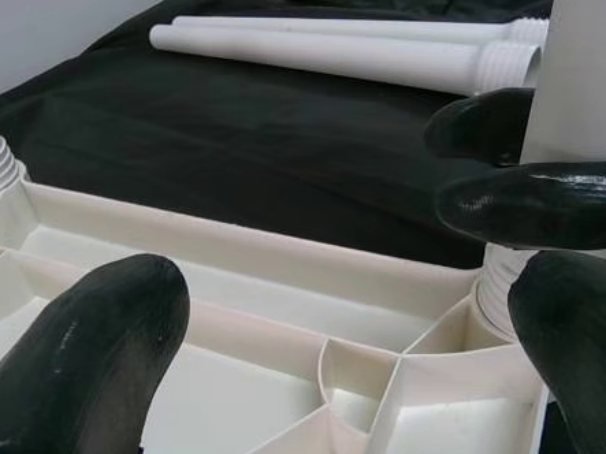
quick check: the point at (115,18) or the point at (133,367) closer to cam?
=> point at (133,367)
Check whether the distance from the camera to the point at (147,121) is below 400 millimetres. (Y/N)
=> N
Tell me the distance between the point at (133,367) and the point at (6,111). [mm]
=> 558
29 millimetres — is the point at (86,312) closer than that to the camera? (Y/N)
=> N
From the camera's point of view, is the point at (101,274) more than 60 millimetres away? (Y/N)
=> Y
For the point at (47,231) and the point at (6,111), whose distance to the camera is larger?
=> point at (6,111)
